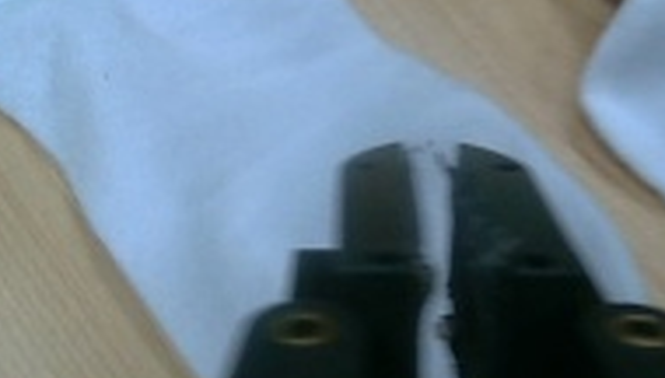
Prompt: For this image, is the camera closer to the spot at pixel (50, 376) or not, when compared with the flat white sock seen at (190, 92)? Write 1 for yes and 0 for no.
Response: 1

